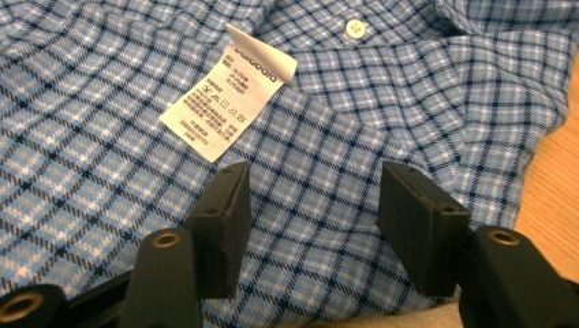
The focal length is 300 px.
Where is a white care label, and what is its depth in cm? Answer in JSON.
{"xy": [227, 103], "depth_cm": 12.4}
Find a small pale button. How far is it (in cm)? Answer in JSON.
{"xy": [354, 28], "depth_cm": 15.3}
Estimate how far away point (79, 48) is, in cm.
12.8
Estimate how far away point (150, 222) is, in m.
0.103
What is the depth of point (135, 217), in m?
0.103
